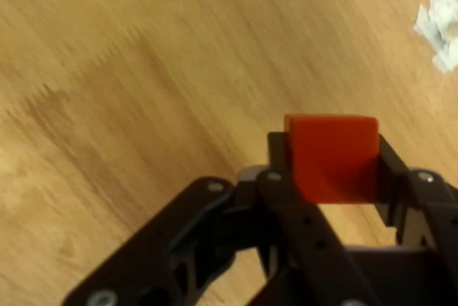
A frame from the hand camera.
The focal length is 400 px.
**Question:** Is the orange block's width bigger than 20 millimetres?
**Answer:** Yes.

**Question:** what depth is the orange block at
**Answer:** Around 149 millimetres.

